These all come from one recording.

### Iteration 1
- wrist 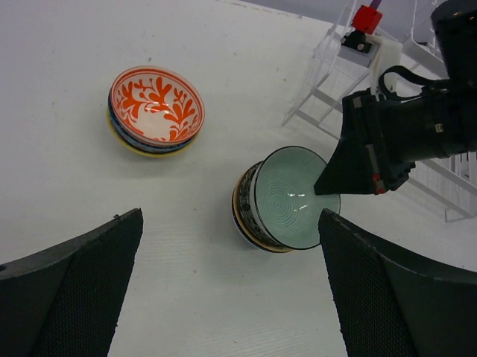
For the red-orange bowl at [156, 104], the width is 11.5 centimeters.

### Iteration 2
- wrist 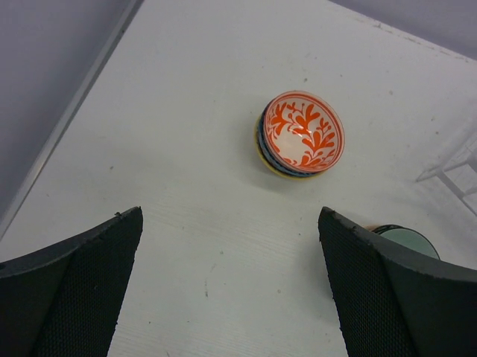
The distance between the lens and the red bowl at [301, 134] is 42.7 centimeters.
